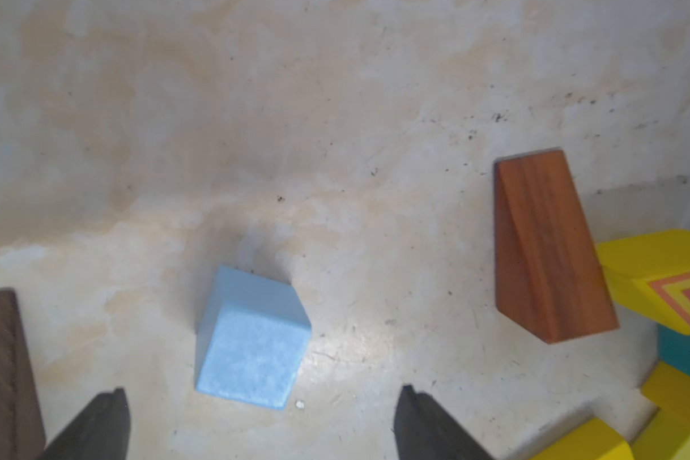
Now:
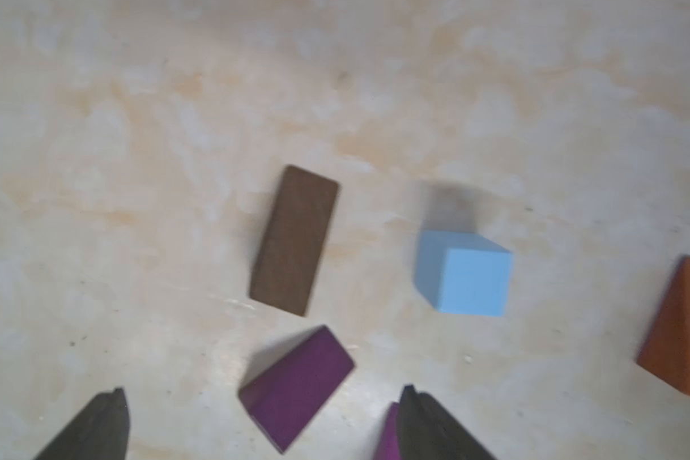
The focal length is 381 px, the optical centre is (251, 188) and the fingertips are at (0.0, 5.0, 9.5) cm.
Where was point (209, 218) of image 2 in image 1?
out of view
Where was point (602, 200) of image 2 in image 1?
[368, 143]
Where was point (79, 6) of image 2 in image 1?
out of view
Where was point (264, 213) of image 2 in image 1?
out of view
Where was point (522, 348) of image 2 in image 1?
[358, 360]
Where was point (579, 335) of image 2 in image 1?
[418, 312]
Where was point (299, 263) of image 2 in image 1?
out of view
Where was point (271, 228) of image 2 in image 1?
out of view
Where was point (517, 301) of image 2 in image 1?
[325, 312]
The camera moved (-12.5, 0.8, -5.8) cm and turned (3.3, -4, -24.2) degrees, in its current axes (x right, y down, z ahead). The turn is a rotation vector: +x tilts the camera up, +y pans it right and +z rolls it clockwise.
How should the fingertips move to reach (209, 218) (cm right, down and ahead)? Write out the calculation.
Same point in image 1: out of view, so can't triangulate
Depth by eye ≈ 19.8 cm
Right of the camera = (x − centre x) × depth ÷ focal length = (209 − 251) × 19.8 ÷ 381 = -2.2 cm
Down from the camera = (y − centre y) × depth ÷ focal length = (218 − 188) × 19.8 ÷ 381 = 1.6 cm
Offset = (right, down, depth) − fingertips = (-2.2, 1.6, 19.8) − (0.0, 5.0, 9.5) = (-2.2, -3.4, 10.3) cm
Between the fingers? no
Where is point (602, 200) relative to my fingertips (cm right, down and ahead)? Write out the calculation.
Same point in image 1: (368, 143)
Lens distortion: small
Corrected for the turn = (368, 143) rotated by (-3.3, 4, 24.2) degrees = (401, 222)
Parallax in x = 401 − 602 = -201 px
Pixels from centre = 401 − 251 = 150 px
Depth = (focal length × move right − pixels from centre × move ahead) ÷ parallax = (381 × (-12.5) − 150 × (-5.8)) ÷ (-201) = (-4762.5 − (-870)) ÷ (-201) = -3892.5 ÷ (-201) = 19.4 cm
Right of the camera = (x − centre x) × depth ÷ focal length = (602 − 251) × 19.4 ÷ 381 = 17.9 cm
Down from the camera = (y − centre y) × depth ÷ focal length = (200 − 188) × 19.4 ÷ 381 = 0.6 cm
Offset = (right, down, depth) − fingertips = (17.9, 0.6, 19.4) − (0.0, 5.0, 9.5) = (17.9, -4.4, 9.9) cm
Between the fingers? no
